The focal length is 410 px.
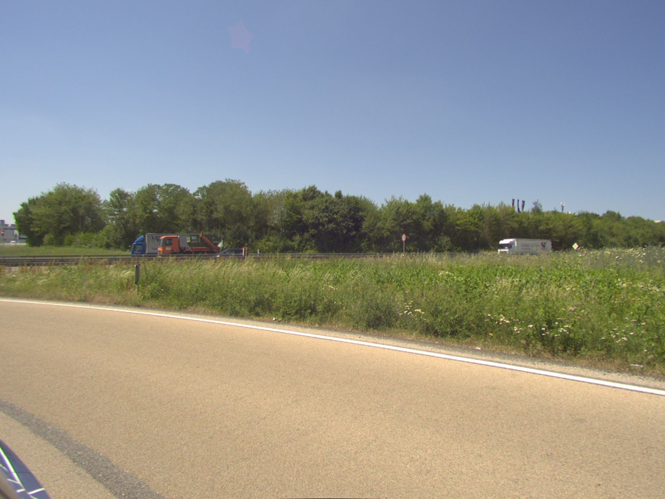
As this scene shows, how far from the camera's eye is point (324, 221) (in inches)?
3072

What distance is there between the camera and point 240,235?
257ft

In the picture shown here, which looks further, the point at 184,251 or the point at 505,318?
the point at 184,251

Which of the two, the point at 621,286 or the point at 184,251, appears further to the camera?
the point at 184,251

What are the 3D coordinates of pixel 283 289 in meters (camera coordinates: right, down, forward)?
(-1.14, 0.91, 9.66)

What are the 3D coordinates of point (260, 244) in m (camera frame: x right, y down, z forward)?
(-13.64, -0.90, 78.56)

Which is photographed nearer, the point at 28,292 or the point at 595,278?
the point at 595,278

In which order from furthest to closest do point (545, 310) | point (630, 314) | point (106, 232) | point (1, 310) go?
point (106, 232), point (1, 310), point (630, 314), point (545, 310)

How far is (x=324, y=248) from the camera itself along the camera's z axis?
260 ft

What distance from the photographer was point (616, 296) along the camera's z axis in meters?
7.42

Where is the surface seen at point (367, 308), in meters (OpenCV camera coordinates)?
(0.62, 1.02, 7.36)

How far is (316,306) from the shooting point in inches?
317

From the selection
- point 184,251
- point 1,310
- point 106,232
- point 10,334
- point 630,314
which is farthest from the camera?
point 106,232

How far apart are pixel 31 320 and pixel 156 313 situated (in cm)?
246

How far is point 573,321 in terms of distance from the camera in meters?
5.41

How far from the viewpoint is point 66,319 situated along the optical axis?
28.2 feet

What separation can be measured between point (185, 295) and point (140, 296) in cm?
159

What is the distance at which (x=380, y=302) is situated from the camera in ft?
23.7

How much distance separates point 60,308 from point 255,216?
2772 inches

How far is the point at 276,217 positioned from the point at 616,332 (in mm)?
74856

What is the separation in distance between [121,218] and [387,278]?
265ft

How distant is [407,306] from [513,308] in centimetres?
195

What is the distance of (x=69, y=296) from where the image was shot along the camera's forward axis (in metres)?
11.9
